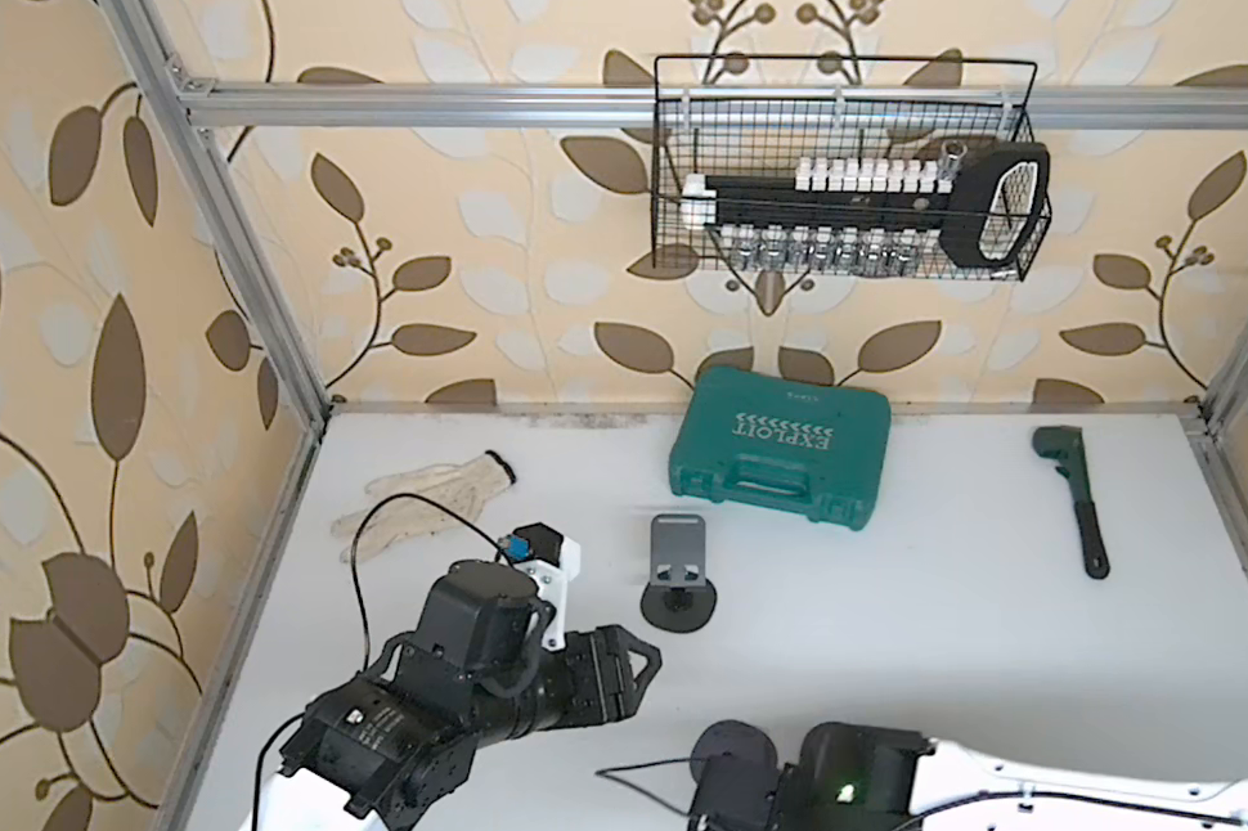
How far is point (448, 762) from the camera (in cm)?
53.1
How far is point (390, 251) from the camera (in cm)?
108.5
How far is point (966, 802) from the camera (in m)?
0.50
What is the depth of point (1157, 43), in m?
0.90
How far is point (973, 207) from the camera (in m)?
0.84
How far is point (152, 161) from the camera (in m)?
0.94
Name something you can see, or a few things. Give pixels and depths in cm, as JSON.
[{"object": "black socket set holder", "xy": [854, 214], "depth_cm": 85.0}]
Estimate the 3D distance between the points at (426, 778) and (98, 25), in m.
0.79
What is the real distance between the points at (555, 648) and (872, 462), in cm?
57.9
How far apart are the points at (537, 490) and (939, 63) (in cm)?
63.5
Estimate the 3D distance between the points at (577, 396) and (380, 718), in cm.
77.2
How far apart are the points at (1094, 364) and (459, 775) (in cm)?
97.5
